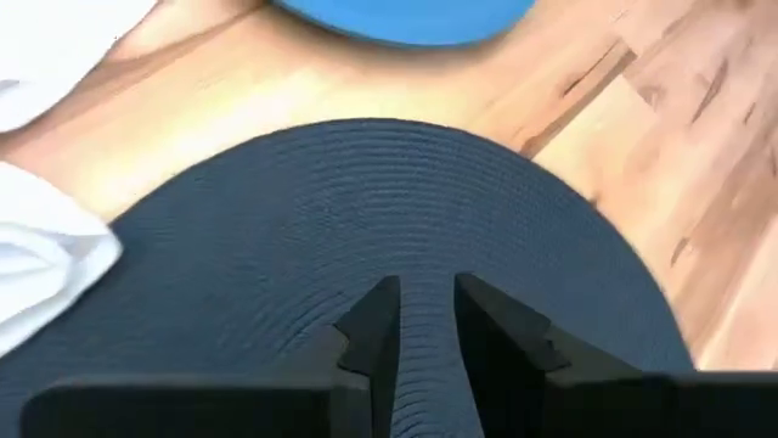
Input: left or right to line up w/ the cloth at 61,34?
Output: left
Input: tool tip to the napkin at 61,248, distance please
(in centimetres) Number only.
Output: 15.7
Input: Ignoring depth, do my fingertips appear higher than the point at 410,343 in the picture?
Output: yes
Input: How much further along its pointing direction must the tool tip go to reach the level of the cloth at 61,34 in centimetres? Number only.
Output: 11.0
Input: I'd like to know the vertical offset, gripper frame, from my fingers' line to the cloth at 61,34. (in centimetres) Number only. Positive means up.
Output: 7.6
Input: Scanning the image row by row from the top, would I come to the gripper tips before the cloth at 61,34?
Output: no
